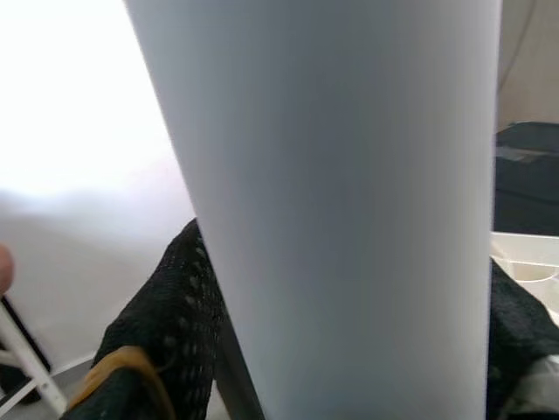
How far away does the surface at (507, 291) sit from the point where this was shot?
2.6in

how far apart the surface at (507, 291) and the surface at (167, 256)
2.6in

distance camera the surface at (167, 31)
1.8in

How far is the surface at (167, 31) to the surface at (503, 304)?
2.8in

